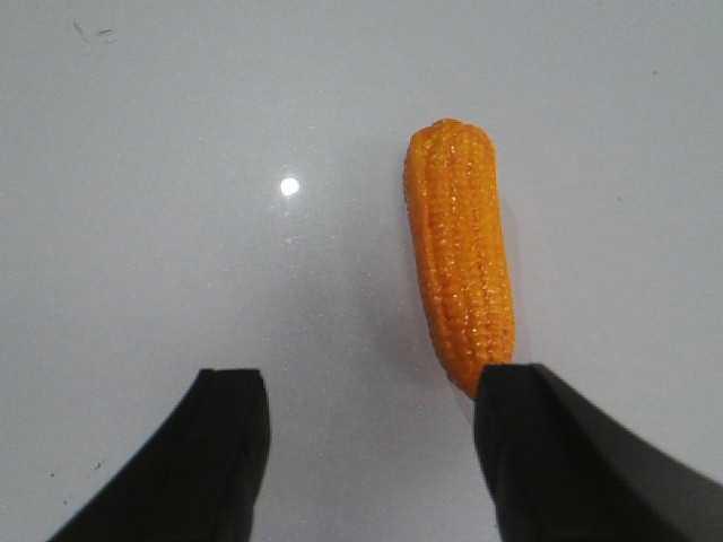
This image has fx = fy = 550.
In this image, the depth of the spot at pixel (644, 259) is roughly 27.9 cm.
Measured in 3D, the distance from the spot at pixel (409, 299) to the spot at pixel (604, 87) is 16.8 cm.
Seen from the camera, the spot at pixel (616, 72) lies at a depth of 32.2 cm.
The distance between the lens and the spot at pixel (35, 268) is 31.6 cm.
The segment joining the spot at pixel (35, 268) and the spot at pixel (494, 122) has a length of 27.2 cm.
